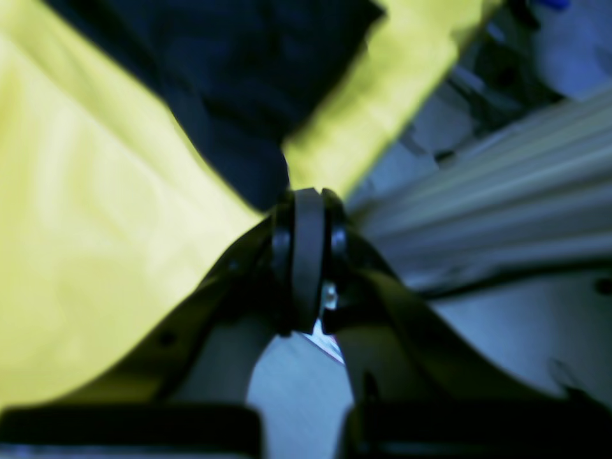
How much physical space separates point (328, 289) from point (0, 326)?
181 millimetres

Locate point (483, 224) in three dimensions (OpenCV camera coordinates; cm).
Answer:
(10.0, -0.3, 19.5)

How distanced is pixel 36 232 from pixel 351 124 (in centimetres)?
21.9

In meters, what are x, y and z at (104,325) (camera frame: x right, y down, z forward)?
(-0.111, 0.053, 0.189)

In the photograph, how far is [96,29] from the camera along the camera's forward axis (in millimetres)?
218

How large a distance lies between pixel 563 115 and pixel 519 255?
0.075 m

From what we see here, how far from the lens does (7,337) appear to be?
0.174m

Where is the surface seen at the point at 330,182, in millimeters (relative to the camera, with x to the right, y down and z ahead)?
(18, -35, 259)

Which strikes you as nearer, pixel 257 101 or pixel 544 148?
pixel 544 148

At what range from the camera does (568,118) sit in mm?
167

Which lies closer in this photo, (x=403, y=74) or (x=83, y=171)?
(x=83, y=171)

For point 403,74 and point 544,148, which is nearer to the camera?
point 544,148

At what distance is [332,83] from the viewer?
27.3 centimetres

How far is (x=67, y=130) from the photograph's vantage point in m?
0.202

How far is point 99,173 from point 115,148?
0.018 meters

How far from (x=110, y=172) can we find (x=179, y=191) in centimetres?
4.0

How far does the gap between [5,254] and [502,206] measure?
265mm

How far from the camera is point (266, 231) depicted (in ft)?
0.334

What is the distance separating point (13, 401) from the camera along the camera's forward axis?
169 millimetres

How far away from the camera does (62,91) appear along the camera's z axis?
0.674 feet

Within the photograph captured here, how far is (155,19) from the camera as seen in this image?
0.764 feet
